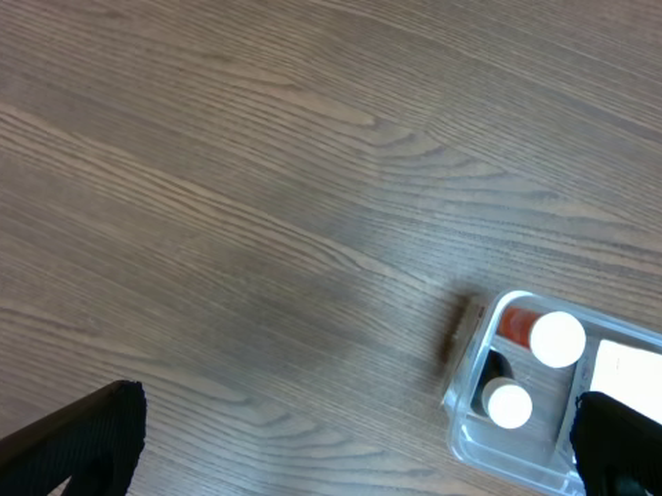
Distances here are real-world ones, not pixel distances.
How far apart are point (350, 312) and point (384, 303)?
31 mm

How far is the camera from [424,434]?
1.334ft

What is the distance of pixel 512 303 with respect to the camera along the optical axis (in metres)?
0.318

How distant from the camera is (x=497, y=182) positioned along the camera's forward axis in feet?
1.351

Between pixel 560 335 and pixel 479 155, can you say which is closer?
pixel 560 335

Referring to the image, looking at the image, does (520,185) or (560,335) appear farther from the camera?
(520,185)

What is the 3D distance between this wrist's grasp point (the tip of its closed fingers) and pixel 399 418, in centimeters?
34.1

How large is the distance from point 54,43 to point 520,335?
18.89 inches

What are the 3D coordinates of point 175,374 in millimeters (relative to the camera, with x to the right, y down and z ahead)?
(-141, 115, 417)

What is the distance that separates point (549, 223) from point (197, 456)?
0.390 metres

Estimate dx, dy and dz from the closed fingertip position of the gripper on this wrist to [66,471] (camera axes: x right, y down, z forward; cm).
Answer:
(-4.7, 0.2, -2.1)

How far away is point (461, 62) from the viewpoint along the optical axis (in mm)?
417

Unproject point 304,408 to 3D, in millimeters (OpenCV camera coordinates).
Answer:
(-24, 147, 412)

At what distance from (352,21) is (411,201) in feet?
0.592

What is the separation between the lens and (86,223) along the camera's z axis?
425mm

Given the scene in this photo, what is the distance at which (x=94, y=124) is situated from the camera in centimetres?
42.7

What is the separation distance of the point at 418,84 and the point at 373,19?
7.6 cm

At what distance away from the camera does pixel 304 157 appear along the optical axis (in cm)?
41.9

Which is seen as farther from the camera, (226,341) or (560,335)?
(226,341)

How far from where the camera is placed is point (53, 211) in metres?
0.426

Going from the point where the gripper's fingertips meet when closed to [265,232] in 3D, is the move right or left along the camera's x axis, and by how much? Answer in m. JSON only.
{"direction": "left", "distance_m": 0.064}

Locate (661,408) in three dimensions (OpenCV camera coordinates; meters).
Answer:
(0.277, 0.135, 0.355)

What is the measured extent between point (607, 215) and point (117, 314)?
0.466m

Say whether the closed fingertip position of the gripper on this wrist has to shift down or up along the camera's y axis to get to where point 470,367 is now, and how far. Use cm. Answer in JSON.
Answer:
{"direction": "down", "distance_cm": 5.1}

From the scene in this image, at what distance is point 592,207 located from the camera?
1.340ft
